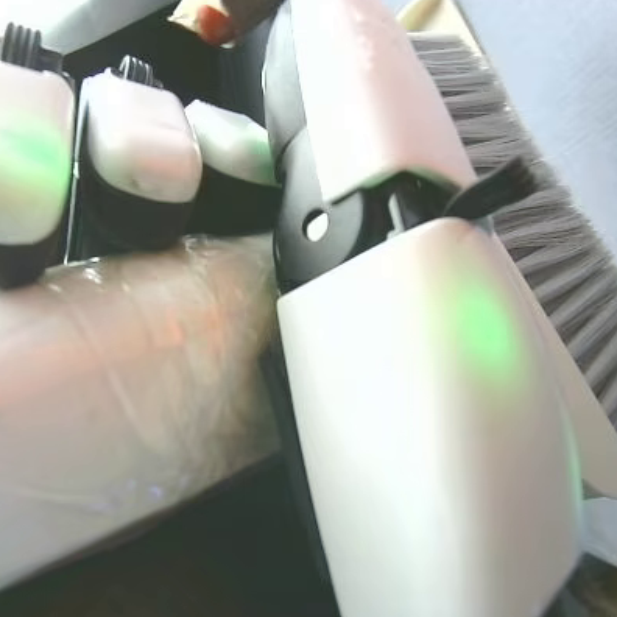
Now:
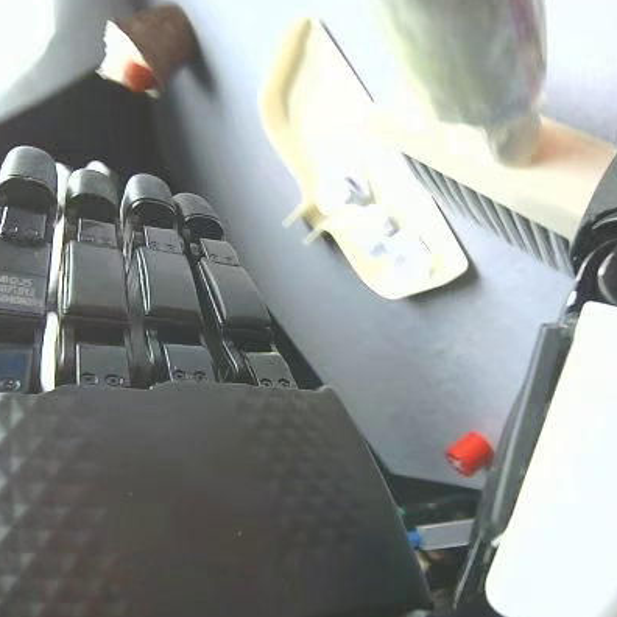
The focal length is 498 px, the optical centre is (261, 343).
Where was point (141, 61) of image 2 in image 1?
[217, 5]
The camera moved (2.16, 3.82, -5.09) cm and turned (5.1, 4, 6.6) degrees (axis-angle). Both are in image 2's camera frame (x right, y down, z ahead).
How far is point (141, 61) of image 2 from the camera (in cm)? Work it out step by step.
In image 1: (217, 5)
Lens distortion: too large to triangulate
Estimated depth ≈ 39.4 cm
